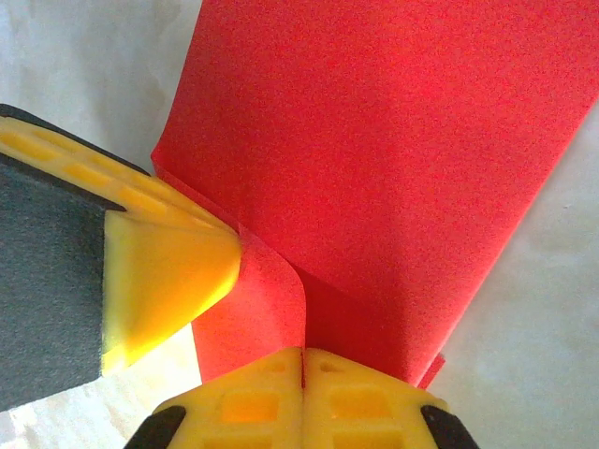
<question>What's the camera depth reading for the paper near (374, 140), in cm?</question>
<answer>The photo places the paper near (374, 140) at a depth of 8.1 centimetres.</answer>
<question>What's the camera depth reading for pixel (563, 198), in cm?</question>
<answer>The photo places pixel (563, 198) at a depth of 6.5 centimetres.</answer>
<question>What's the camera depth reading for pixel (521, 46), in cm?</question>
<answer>The photo places pixel (521, 46) at a depth of 6.6 centimetres.</answer>
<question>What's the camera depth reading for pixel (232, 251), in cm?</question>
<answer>The photo places pixel (232, 251) at a depth of 9.5 centimetres.</answer>
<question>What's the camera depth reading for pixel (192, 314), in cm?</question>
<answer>The photo places pixel (192, 314) at a depth of 8.7 centimetres.</answer>
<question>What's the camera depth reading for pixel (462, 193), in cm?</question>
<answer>The photo places pixel (462, 193) at a depth of 7.3 centimetres.</answer>
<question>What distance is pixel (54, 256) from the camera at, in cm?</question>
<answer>Looking through the camera, pixel (54, 256) is about 6.4 centimetres away.</answer>
